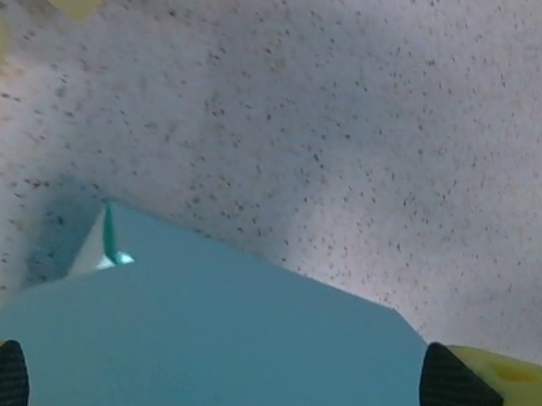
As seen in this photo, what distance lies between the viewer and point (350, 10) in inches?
12.04

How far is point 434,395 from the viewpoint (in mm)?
93

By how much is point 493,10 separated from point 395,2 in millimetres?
117

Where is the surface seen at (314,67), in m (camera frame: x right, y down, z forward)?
(0.024, -0.076, 0.297)

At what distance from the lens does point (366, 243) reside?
361mm

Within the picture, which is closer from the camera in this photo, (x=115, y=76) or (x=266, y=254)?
(x=115, y=76)

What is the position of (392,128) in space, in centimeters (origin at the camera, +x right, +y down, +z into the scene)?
(7.9, -4.9, 35.5)

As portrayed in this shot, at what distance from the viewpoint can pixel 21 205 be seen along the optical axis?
0.206 meters

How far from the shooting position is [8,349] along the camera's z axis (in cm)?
8.4

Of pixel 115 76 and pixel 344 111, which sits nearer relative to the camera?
pixel 115 76

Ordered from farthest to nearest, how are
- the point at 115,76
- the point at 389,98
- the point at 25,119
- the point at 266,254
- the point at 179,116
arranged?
1. the point at 389,98
2. the point at 266,254
3. the point at 179,116
4. the point at 115,76
5. the point at 25,119

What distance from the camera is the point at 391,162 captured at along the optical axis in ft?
1.185

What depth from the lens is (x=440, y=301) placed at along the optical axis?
1.446 feet

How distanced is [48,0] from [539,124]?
44.3cm

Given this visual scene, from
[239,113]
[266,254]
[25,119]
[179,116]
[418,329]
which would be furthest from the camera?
[418,329]

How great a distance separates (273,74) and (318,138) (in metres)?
0.051

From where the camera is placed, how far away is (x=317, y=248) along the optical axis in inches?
13.01

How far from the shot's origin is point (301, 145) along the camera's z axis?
11.94 inches

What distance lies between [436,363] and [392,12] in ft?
0.927

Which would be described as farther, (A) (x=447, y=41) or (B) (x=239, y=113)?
(A) (x=447, y=41)

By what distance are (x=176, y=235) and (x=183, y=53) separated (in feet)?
0.276

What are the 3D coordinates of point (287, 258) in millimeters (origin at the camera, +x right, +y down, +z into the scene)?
(9, 32, 315)

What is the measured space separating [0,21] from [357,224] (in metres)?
0.243
